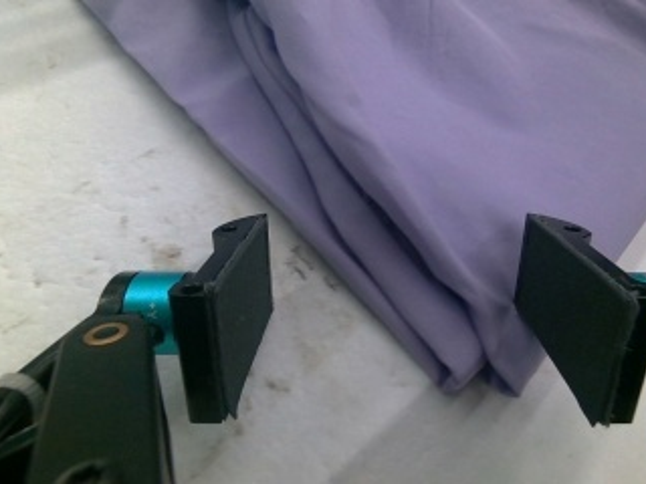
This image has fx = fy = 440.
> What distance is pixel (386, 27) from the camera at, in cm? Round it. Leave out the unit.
13
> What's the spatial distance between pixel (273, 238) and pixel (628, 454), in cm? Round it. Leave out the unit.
10
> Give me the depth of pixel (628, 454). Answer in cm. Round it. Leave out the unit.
10
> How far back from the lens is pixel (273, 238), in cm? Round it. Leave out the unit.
12
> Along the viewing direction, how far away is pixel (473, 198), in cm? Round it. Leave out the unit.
10
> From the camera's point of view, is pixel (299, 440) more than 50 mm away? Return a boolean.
true
